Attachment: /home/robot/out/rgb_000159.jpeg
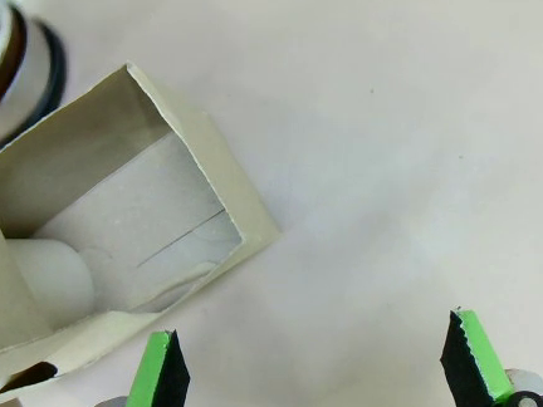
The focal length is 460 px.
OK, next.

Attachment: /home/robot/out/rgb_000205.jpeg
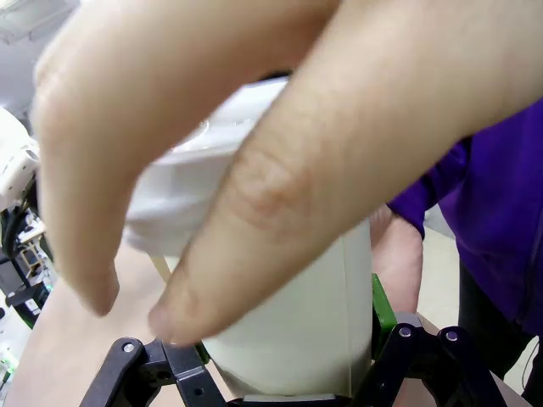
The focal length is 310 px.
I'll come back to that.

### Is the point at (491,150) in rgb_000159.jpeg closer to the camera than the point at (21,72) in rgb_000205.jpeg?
Yes

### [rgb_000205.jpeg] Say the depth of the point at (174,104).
0.048 meters

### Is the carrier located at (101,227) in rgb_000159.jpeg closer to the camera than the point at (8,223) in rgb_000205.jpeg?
Yes

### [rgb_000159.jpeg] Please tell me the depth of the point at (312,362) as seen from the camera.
0.229 meters

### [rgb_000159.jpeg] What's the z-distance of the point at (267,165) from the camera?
0.243 meters

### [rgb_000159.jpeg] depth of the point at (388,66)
0.237 meters

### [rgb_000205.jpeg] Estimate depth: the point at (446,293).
1.343 meters

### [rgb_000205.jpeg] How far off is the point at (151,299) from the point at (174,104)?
0.483 meters

